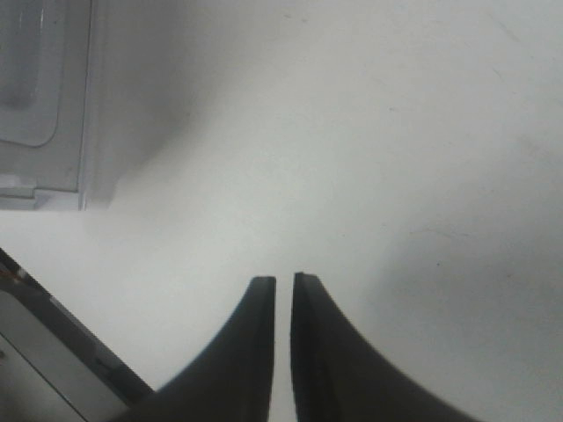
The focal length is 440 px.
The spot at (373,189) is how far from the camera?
Approximately 230 millimeters.
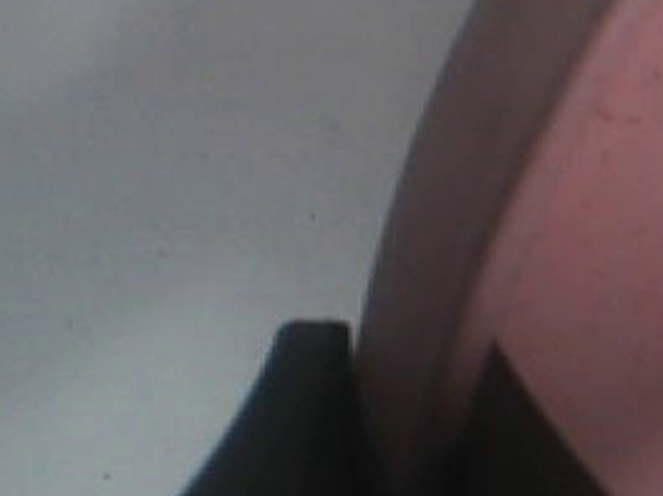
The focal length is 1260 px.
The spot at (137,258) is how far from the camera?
Approximately 236 millimeters.
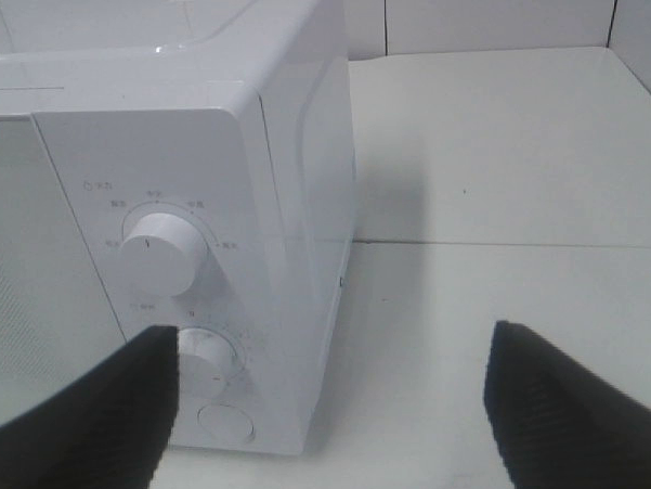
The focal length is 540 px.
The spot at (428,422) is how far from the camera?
Approximately 384 millimeters.
